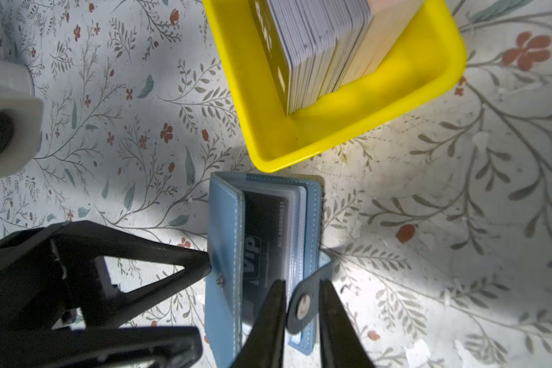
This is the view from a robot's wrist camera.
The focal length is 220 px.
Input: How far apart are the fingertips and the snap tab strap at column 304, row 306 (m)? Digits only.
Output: 0.008
